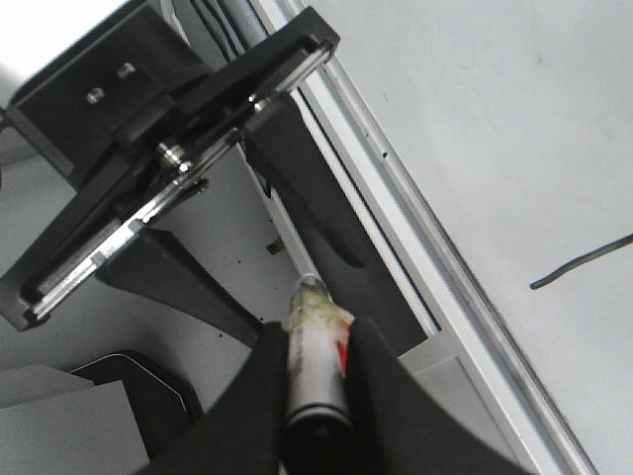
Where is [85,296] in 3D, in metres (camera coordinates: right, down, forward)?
(-0.535, 0.157, 1.112)

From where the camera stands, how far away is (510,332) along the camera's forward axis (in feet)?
0.90

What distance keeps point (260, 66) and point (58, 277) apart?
9.7 centimetres

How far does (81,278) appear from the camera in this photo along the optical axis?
0.16m

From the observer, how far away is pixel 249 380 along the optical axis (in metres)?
0.09

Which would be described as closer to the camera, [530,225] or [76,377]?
[530,225]

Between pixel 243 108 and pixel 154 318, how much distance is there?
1031 mm

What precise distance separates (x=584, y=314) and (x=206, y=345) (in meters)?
0.98

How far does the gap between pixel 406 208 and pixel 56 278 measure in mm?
250

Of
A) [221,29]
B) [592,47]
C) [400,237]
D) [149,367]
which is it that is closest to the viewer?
[592,47]

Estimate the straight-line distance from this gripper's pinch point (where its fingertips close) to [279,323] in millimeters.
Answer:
15

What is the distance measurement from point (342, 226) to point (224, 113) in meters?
0.06

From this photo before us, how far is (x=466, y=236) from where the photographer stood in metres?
0.28

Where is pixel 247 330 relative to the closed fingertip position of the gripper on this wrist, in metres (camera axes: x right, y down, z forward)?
(-0.027, 0.005, 0.056)

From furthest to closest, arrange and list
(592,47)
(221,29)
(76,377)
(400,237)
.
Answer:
(76,377) → (221,29) → (400,237) → (592,47)

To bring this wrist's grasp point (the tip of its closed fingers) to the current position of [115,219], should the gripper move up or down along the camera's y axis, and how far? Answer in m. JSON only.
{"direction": "up", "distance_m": 0.035}

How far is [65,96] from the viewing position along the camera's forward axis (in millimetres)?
162

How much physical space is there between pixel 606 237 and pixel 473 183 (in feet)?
0.25

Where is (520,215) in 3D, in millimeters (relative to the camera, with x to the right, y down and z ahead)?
(94, -6, 229)

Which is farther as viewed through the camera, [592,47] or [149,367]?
[149,367]

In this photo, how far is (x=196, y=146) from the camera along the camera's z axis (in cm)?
17.3

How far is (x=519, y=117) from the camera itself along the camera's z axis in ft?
0.68

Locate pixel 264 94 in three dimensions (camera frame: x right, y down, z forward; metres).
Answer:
(-0.020, -0.047, 0.173)

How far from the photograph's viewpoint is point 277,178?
180mm

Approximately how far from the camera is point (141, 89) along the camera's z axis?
15.5 cm

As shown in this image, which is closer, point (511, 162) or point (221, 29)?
point (511, 162)

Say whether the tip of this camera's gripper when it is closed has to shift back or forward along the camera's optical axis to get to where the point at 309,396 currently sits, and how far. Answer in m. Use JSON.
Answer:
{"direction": "back", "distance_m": 0.028}
